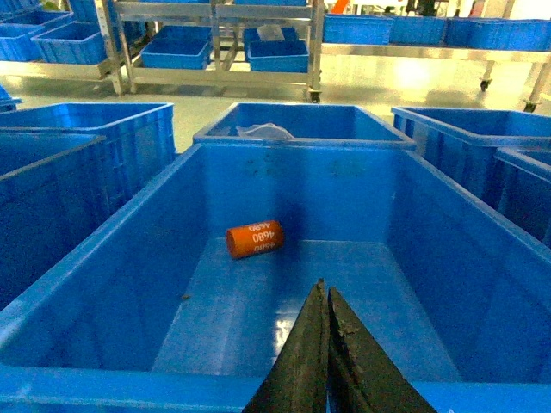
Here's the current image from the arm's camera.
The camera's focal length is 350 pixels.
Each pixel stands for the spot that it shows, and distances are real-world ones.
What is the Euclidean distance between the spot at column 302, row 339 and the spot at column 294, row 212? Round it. Best guess: 0.48 m.
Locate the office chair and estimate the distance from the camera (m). There isn't an office chair in this view.
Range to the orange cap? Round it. Its depth is about 0.51 m.
